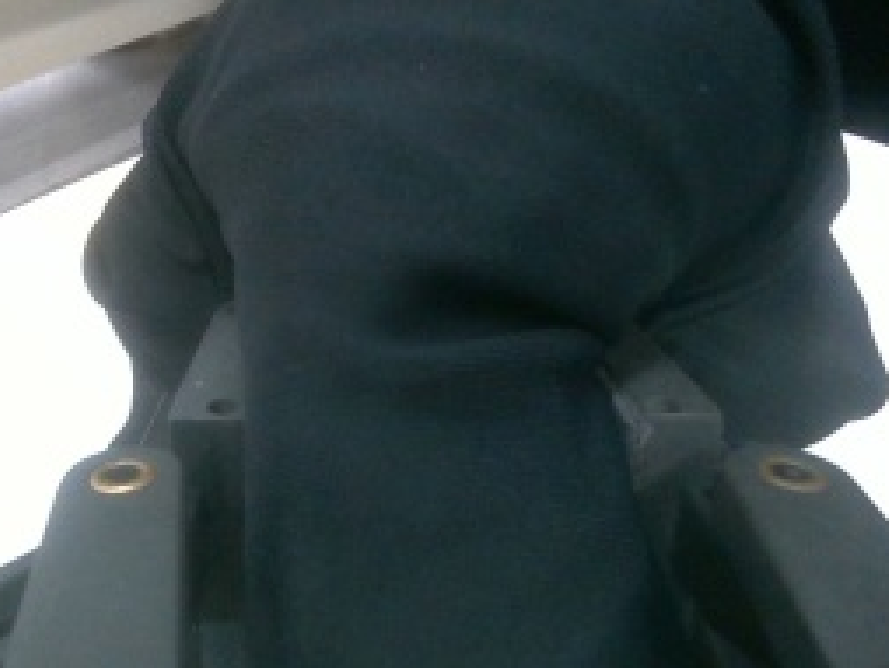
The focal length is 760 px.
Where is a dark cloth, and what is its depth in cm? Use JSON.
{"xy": [491, 162], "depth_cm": 7.6}
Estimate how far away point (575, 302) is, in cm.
7.9
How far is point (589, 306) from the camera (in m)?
0.080
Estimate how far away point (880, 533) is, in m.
0.061
